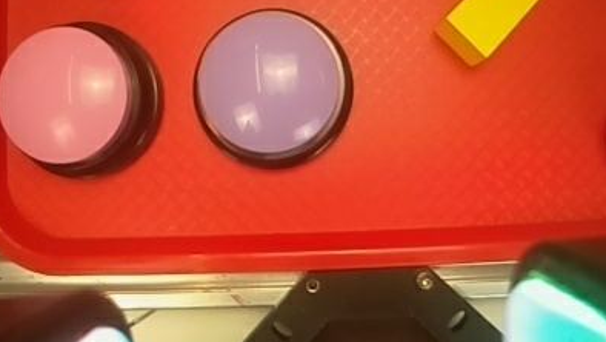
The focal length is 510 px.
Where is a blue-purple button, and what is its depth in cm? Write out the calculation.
Pixel: (274, 82)
Endpoints: (272, 11), (272, 165)
Span in pixels = 165 - 11 = 154 px
Physical span ≈ 7.7 cm
Depth = focal length · physical span / span in pixels = 510 · 7.7 / 154 = 25.5 cm
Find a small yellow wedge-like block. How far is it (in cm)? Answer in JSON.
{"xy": [489, 13], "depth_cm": 26.4}
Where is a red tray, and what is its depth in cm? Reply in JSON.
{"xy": [477, 179], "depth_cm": 27.9}
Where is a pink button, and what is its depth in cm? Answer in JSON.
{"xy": [65, 94], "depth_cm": 23.9}
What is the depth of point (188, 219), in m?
0.27
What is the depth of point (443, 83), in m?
0.28
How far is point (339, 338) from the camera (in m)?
0.23
